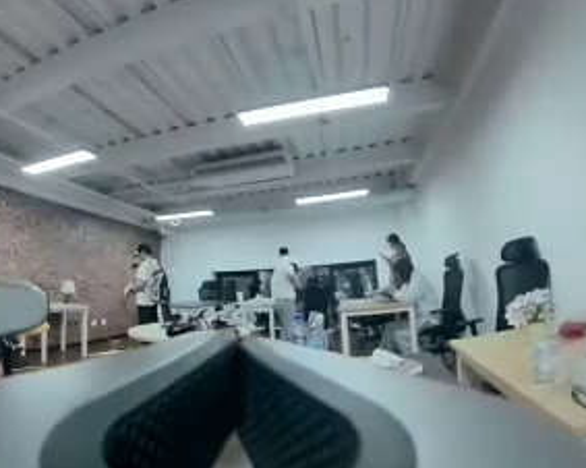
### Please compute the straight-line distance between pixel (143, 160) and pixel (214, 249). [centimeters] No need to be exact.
259 cm.

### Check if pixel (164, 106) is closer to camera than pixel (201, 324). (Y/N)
N.

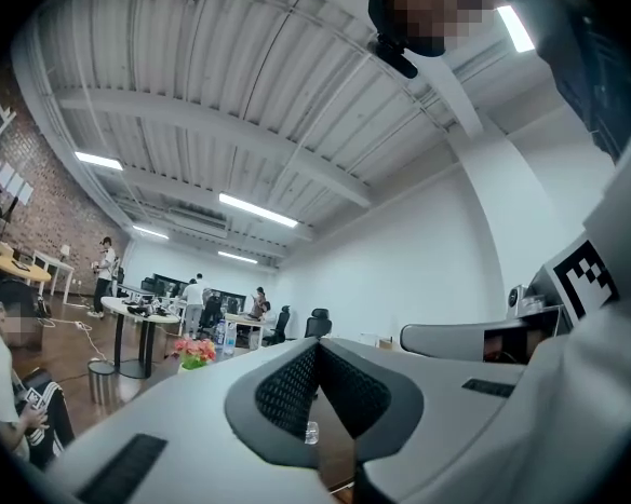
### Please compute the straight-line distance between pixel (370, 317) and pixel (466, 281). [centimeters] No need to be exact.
126 cm.

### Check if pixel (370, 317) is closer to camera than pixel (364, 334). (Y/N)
N.

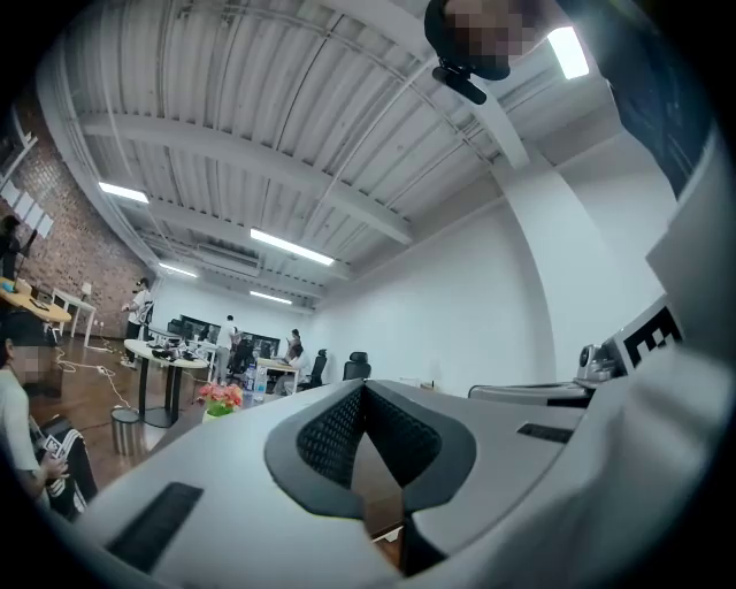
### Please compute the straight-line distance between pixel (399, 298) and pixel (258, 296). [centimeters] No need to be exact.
435 cm.

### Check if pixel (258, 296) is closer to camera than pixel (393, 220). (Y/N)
N.

